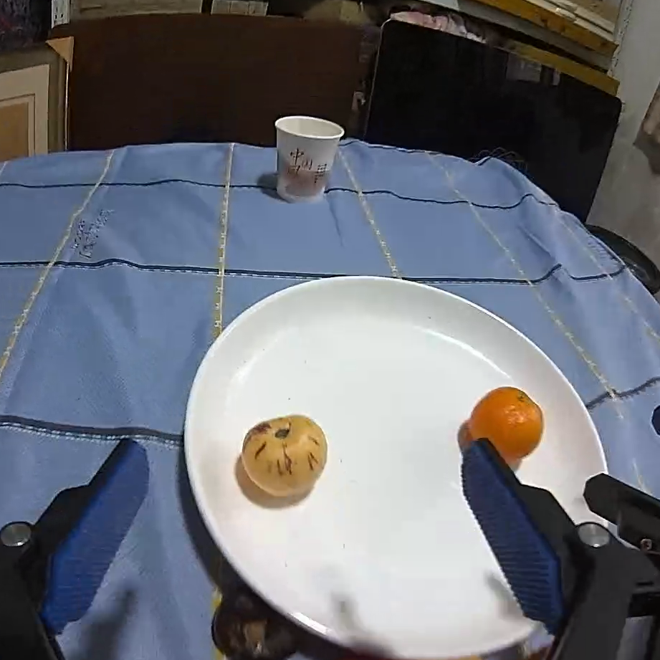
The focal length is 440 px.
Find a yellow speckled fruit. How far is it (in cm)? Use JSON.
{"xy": [285, 455], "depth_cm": 19.6}
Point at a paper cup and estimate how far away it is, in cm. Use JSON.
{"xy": [307, 158], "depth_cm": 43.0}
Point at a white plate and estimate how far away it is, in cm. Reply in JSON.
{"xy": [381, 602], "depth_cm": 18.0}
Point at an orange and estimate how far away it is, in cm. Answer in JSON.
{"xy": [507, 423], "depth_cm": 22.8}
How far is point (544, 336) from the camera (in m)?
0.360
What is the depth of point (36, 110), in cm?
93.8
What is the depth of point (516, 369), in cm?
29.4
